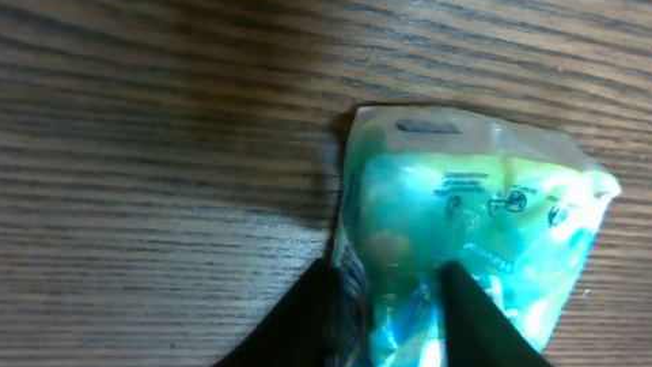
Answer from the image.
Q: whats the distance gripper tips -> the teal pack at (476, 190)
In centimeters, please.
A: About 3.1 centimeters.
